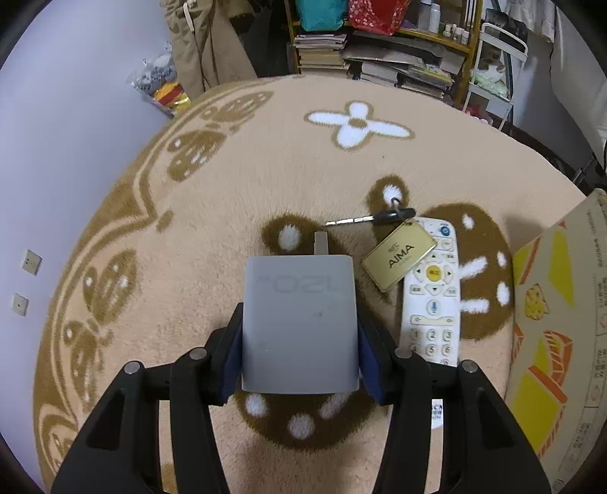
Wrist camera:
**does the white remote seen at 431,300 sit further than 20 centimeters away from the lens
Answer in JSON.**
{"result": false}

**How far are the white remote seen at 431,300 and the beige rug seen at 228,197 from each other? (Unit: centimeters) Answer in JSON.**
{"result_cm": 18.0}

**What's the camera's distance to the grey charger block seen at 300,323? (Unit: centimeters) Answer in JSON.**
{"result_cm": 9.7}

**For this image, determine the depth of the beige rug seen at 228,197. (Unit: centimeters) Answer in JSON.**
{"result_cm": 19.8}

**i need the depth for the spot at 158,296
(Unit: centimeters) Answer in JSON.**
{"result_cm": 16.5}

